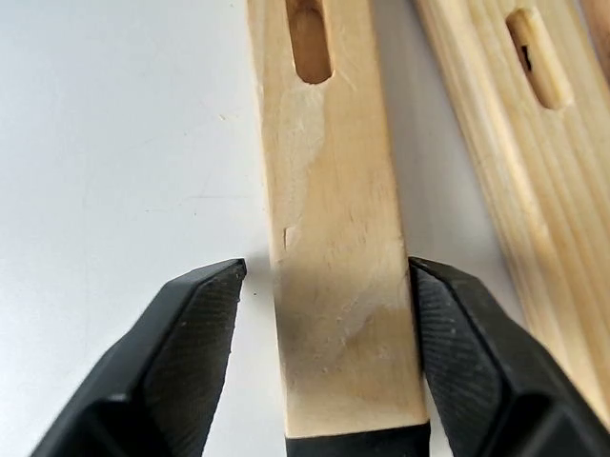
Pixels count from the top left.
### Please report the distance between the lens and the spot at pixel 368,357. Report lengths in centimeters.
8.0

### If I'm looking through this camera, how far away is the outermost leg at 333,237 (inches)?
3.3

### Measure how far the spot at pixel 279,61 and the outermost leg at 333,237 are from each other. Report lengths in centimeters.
5.5

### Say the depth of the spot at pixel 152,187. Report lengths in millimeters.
105

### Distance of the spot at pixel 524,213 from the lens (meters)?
0.096

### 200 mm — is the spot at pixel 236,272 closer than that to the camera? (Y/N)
Y

